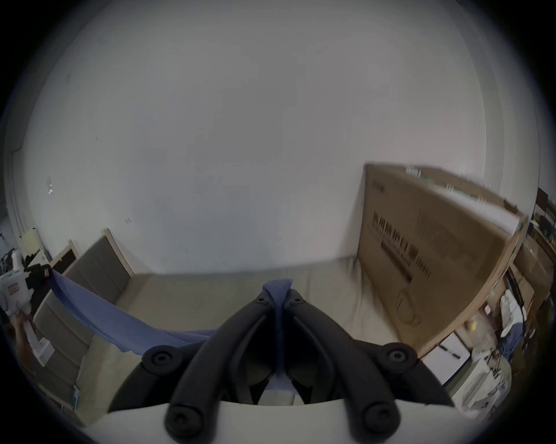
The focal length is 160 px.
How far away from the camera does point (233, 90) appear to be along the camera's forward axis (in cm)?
47.0

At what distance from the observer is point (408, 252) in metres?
0.420

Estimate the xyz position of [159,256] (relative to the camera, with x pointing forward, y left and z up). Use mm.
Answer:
(807, 702, -205)

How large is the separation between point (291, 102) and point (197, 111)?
36.3cm

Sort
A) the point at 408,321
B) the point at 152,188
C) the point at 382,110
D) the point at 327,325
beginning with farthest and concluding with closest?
the point at 152,188 → the point at 382,110 → the point at 408,321 → the point at 327,325

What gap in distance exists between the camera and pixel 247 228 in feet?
2.438

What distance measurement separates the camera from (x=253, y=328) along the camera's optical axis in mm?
68

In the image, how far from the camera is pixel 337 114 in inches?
20.62

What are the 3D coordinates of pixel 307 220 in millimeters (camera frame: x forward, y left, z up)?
(737, -134, 9)

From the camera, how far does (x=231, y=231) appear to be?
0.746m

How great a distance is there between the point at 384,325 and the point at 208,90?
110.8 centimetres

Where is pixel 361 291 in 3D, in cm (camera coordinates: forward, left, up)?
(61.7, -36.5, -30.0)

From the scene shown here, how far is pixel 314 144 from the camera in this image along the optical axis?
0.582 metres

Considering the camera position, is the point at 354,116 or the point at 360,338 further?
the point at 354,116

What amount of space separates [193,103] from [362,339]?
3.522ft

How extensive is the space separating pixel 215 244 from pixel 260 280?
284mm

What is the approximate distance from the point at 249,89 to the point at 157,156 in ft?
1.564

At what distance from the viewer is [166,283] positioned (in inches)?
30.67

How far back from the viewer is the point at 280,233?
762 mm

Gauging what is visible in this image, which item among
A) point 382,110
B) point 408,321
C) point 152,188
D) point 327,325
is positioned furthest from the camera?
point 152,188

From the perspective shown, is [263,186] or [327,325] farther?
[263,186]

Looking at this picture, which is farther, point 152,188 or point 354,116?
point 152,188

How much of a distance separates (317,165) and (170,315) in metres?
0.932
